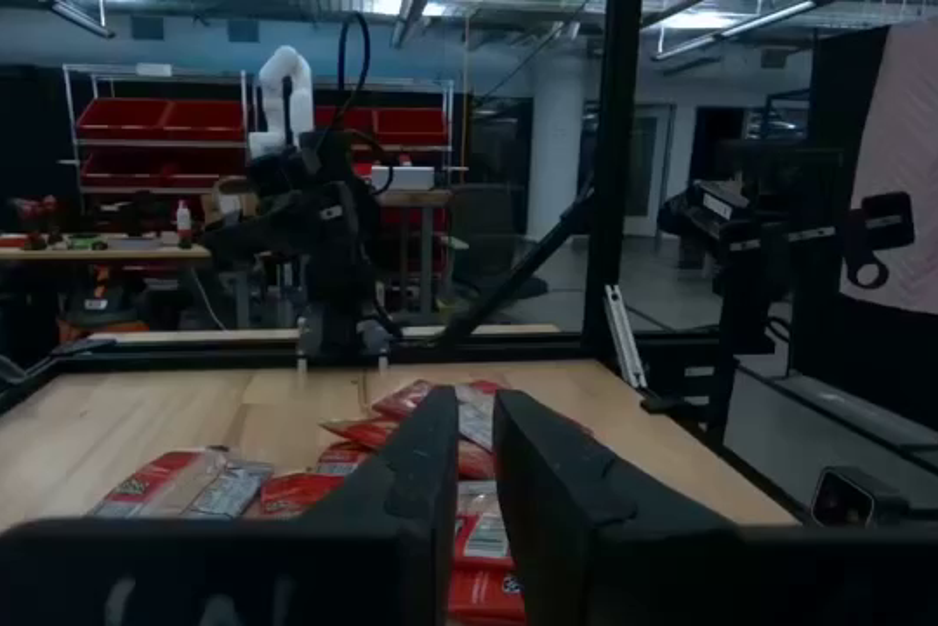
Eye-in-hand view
Q1. left/right + up/down from the tool axis to the red popcorn bag at pixel column 367, row 432
A1. 2.7 inches to the left, 8.3 inches down

